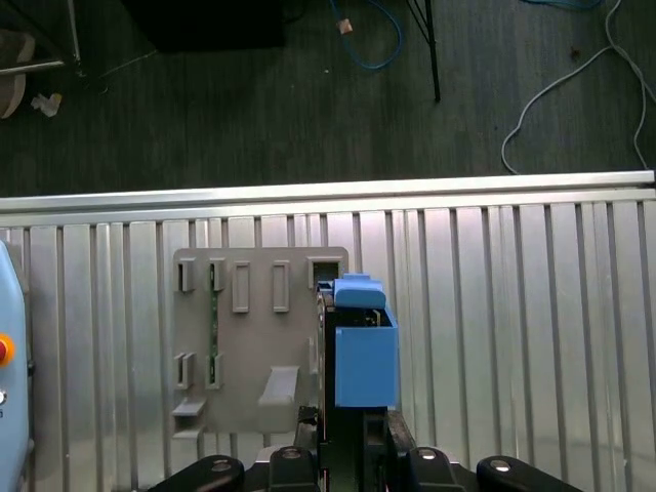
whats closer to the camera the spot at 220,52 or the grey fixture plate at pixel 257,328 grey fixture plate at pixel 257,328
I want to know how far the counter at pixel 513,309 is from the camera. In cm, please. 49
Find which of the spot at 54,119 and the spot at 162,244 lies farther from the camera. spot at 54,119
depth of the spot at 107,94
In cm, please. 131
